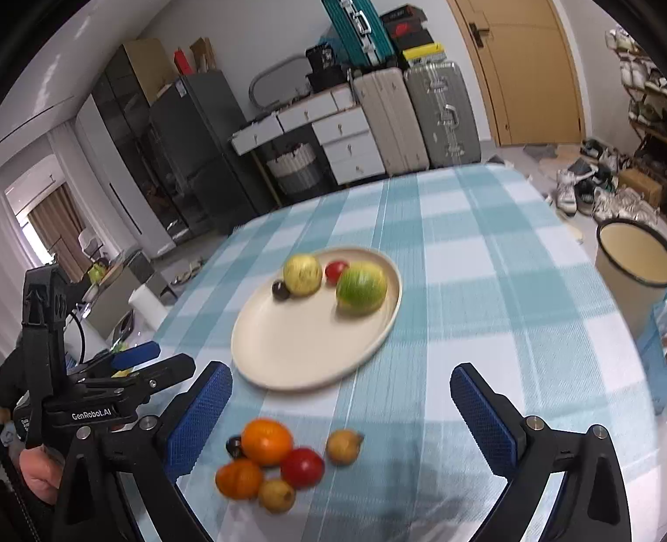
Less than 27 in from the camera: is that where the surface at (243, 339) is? Yep
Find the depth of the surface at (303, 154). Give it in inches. 69.8 in
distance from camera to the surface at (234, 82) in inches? 72.6 in
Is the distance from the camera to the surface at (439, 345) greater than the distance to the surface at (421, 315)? Nope
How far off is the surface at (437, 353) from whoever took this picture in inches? 8.1 in
